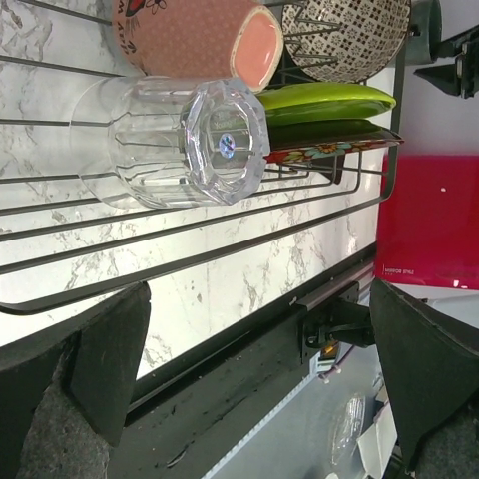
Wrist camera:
In this image, the patterned bowl at (349,37) sits on the gripper's right.
Measured from the fingertips, the lime-green plate at (304,102) is 0.157 meters away.
Measured along the approach axis, the fingertips are short of the patterned bowl at (349,37) by 0.297 meters.
